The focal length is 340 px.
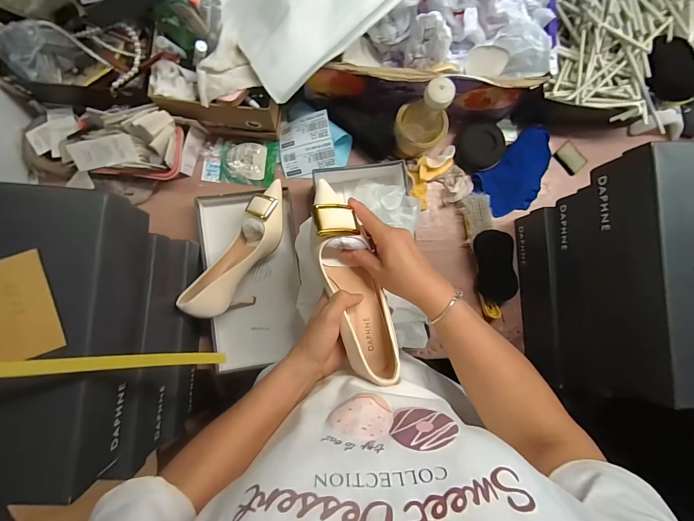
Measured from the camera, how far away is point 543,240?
57.9 centimetres

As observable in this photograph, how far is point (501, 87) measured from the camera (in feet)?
1.739

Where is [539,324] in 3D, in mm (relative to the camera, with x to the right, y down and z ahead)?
(339, 112, 596)

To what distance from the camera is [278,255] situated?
2.026ft

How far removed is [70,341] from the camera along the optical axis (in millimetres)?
325

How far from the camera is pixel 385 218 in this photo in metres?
0.504

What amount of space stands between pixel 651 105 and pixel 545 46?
23.6 cm

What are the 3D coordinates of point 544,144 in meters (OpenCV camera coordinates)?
(0.377, -0.222, 0.648)

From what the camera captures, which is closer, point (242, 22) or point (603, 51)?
point (242, 22)

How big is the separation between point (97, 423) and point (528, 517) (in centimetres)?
39.4

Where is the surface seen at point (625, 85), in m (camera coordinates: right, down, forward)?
(0.467, -0.293, 0.567)

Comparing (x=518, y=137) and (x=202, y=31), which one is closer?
(x=202, y=31)

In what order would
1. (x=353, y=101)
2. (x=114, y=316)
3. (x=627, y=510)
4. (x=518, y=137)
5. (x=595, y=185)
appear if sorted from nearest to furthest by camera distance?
(x=627, y=510)
(x=114, y=316)
(x=595, y=185)
(x=353, y=101)
(x=518, y=137)

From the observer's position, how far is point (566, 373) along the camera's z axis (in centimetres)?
53.0

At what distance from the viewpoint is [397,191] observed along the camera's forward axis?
55.5cm

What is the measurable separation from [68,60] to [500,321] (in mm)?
853

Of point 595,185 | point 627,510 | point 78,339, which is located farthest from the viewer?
point 595,185

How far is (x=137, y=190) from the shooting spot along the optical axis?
1.951ft

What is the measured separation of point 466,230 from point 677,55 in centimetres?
42.9

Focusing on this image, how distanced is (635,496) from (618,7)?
0.702 m

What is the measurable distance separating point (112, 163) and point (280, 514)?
567mm

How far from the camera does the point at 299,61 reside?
479 millimetres

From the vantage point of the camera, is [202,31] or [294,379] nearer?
[294,379]
